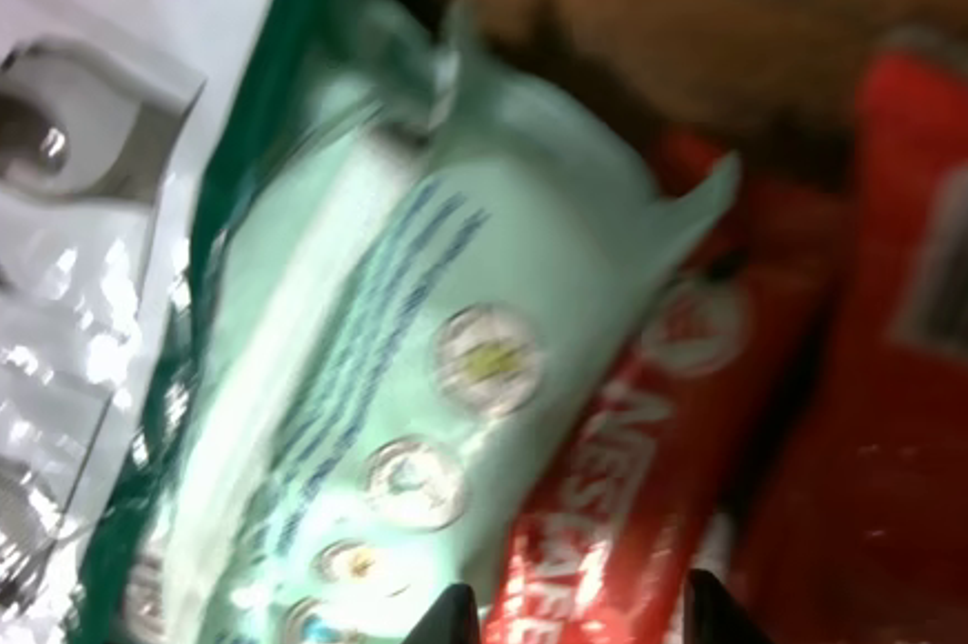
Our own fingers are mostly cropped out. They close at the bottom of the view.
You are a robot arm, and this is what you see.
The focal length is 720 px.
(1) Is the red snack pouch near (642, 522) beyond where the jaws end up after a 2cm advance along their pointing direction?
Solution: no
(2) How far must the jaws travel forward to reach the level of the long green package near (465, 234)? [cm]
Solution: 1.2
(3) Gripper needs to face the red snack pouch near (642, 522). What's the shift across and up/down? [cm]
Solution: right: 1.1 / up: 1.3
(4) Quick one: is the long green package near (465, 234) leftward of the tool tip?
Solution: yes
